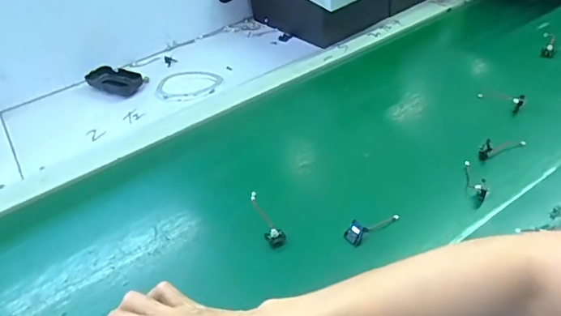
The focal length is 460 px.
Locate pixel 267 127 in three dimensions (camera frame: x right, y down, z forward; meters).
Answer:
(-0.022, -0.050, 0.747)

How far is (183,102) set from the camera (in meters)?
0.784

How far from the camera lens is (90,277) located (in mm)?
525

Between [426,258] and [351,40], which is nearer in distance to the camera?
[426,258]

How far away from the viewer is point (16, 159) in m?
0.713

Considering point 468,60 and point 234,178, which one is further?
point 468,60

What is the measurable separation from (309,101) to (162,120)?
244 mm

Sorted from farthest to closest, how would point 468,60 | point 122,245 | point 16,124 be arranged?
point 468,60, point 16,124, point 122,245

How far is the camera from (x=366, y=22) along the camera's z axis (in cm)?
91.2

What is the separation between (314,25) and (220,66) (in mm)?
199

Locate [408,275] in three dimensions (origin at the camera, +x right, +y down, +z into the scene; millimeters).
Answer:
(92, 84, 328)

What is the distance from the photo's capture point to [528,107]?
64.6cm

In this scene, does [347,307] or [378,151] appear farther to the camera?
[378,151]

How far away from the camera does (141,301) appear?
0.373 metres

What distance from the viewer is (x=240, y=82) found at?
83.4 cm

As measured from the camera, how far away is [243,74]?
33.35 inches

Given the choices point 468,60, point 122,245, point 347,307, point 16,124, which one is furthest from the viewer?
point 468,60

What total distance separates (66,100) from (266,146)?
1.294 feet

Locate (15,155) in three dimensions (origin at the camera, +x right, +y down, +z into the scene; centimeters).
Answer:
(-41.9, -0.4, 72.2)

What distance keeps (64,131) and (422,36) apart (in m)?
0.689

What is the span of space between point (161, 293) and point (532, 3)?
1000 mm

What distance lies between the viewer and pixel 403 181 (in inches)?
28.81

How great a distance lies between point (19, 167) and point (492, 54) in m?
0.856
